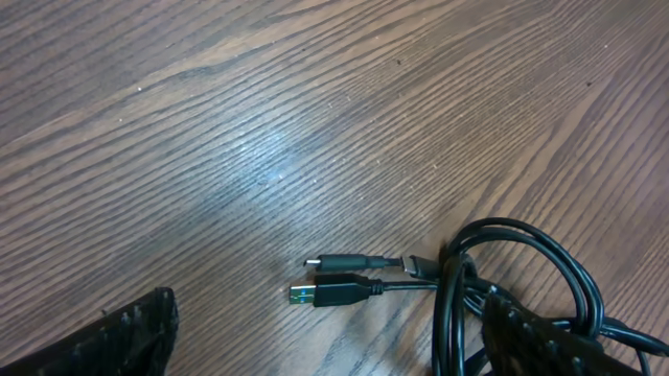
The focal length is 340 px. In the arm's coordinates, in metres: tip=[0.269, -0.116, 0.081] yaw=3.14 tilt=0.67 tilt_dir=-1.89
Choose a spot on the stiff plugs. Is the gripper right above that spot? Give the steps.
Stiff plugs: pixel (340, 290)
Spot straight below the gripper: (298, 283)
Offset right in the image ≈ 0.020 m
Offset up in the image ≈ -0.003 m
Image right, in the arm's axes = (cos(yaw), sin(yaw)) = (cos(3.14), sin(3.14)) = (-1.000, 0.002)
Image up, in the arm's axes = (-sin(yaw), cos(yaw)) = (-0.002, -1.000)
Move = offset right × image right + offset up × image up = 0.020 × (-1.000, 0.002) + (-0.003) × (-0.002, -1.000) = (-0.020, 0.003) m
New position = tip + move = (0.269, -0.116) + (-0.020, 0.003) = (0.249, -0.113) m
Length of the move = √((-0.020)² + 0.003²) = 0.02022 m
Lined up (within 0.02 m)? 0.02022 ≥ 0.02, so no
